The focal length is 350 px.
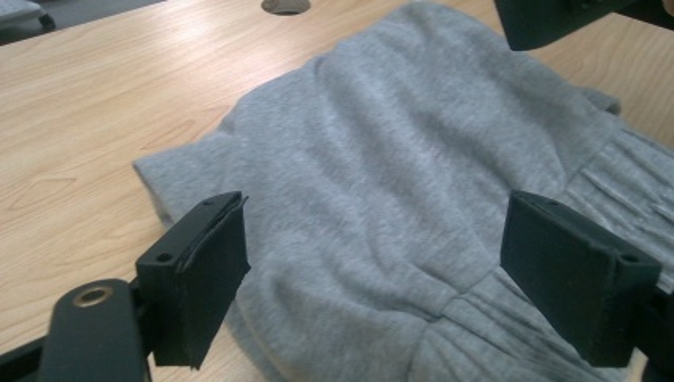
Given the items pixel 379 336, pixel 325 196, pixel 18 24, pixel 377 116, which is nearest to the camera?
pixel 379 336

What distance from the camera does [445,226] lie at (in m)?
0.138

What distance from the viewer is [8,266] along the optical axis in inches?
6.18

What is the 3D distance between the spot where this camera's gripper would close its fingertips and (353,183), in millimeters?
44

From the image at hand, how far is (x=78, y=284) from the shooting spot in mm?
153

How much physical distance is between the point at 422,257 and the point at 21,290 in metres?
0.173

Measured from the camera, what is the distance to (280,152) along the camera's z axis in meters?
0.163

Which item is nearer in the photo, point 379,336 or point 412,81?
point 379,336

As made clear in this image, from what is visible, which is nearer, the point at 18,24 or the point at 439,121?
the point at 439,121

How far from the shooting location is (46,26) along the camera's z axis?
1.457m

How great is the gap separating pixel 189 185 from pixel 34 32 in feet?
6.121

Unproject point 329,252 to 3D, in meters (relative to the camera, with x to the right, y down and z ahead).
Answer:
(-0.003, 0.024, 0.136)

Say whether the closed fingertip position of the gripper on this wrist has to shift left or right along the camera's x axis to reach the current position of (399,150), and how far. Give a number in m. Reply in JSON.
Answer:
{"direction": "right", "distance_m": 0.019}

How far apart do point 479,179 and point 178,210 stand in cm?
12.9

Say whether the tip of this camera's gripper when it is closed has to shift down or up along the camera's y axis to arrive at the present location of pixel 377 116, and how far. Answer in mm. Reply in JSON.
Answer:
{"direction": "up", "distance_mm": 44}

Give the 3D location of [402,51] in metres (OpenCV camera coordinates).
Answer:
(0.036, -0.078, 0.193)

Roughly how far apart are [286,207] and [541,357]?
0.102 meters

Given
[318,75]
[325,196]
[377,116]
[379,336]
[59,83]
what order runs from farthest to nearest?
[59,83], [318,75], [377,116], [325,196], [379,336]

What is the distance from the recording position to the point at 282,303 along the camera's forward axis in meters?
0.111

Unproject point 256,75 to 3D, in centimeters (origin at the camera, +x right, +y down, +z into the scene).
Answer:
(-6.2, -8.8, 26.3)

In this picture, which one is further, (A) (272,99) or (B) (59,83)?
(B) (59,83)

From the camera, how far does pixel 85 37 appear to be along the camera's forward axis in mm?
290

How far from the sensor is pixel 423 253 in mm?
133

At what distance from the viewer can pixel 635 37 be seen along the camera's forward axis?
0.326 metres

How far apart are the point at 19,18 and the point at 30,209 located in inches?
70.42

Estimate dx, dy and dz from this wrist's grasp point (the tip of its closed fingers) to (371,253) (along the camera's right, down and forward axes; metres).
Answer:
(0.003, 0.017, 0.022)

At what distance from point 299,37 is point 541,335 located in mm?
286
